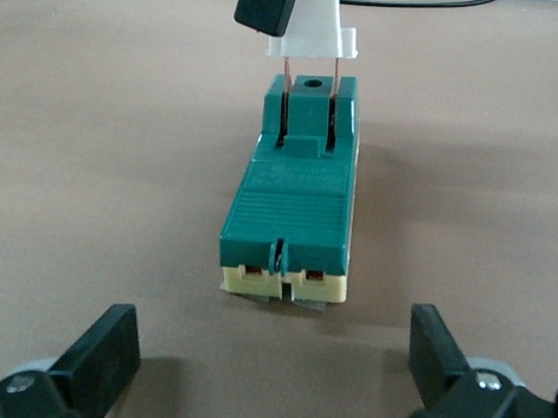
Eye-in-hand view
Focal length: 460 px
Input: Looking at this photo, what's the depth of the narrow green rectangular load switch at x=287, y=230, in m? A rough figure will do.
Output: 0.16
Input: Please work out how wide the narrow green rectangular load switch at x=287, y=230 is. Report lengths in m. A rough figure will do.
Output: 0.04
